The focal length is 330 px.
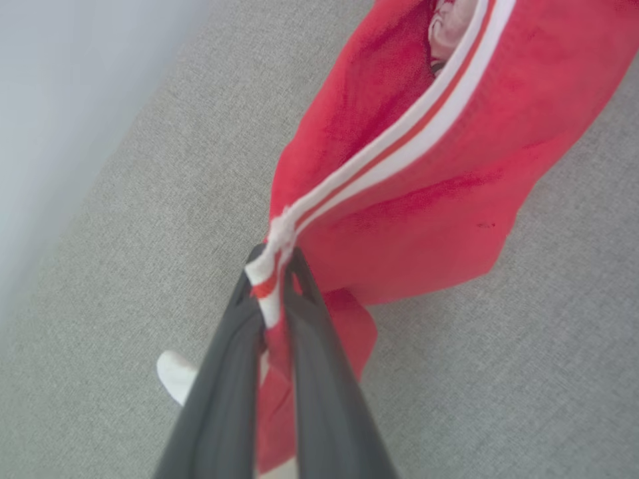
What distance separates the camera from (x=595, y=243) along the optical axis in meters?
0.171

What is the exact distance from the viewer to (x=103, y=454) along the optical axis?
0.219 m

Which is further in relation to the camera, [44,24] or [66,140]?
[66,140]

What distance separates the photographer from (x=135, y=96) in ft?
1.314

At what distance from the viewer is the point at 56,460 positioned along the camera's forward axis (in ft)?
0.756

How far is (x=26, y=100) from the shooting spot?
0.305 meters

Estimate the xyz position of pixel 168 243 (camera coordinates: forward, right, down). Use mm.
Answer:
(228, -110, 3)

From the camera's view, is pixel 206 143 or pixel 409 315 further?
pixel 206 143

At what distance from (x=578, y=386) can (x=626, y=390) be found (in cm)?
2.3

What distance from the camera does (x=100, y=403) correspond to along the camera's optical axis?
0.225 m

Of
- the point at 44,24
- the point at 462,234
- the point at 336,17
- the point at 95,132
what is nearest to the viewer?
the point at 462,234

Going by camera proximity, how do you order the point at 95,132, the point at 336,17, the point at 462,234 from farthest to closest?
the point at 95,132 > the point at 336,17 > the point at 462,234

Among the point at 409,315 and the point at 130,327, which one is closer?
the point at 409,315

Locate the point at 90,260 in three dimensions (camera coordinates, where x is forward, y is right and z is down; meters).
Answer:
(0.249, -0.187, 0.017)

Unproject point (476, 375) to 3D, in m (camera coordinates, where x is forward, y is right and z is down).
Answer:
(0.175, 0.081, 0.070)

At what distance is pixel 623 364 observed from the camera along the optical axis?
0.544ft

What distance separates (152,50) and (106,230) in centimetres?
26.7

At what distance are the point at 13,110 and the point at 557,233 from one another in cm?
48.0

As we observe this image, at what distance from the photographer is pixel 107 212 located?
25.3cm

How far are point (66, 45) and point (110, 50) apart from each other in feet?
0.153

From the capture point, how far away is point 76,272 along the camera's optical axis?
25.2cm

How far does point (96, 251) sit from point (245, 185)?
5.63 inches

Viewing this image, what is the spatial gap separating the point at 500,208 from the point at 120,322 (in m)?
0.253
